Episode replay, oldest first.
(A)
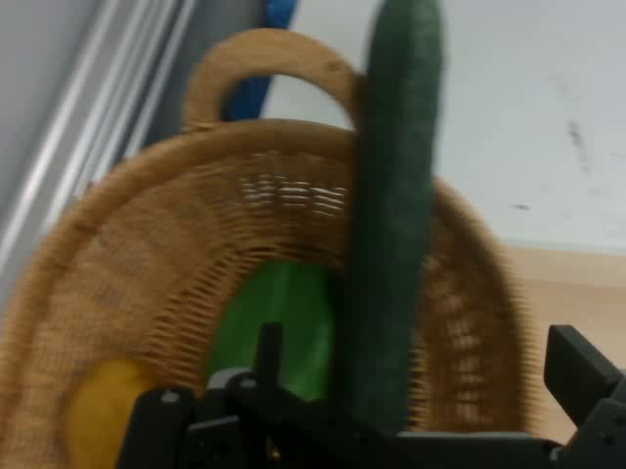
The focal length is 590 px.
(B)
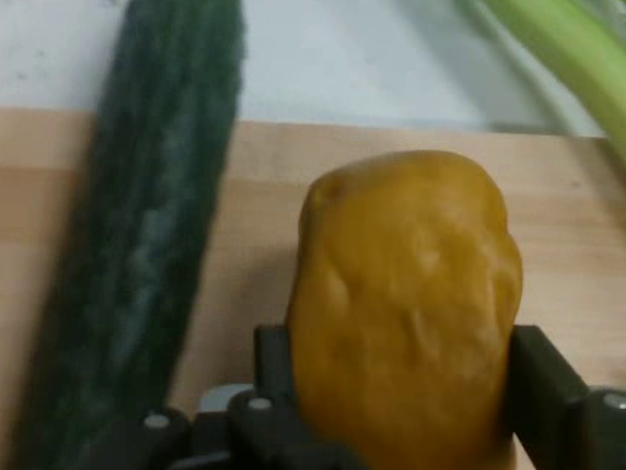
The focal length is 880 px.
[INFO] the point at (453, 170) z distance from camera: 0.174 m
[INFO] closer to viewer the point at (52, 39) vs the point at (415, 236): The point at (415, 236)
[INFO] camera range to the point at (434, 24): 0.307 m
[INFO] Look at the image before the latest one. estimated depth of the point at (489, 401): 0.288 m
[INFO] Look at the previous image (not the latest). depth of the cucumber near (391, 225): 0.251 m
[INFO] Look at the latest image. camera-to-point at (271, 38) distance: 0.299 m
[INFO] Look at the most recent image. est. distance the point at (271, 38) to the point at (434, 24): 0.057 m
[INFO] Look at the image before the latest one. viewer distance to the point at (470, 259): 0.303 m
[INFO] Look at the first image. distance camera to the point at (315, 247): 0.354 m
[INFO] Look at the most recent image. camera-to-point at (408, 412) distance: 0.160 m
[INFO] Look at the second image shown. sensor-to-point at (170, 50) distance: 0.237 m
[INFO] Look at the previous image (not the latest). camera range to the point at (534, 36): 0.435 m
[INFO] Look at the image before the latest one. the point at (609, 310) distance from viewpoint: 0.336 m
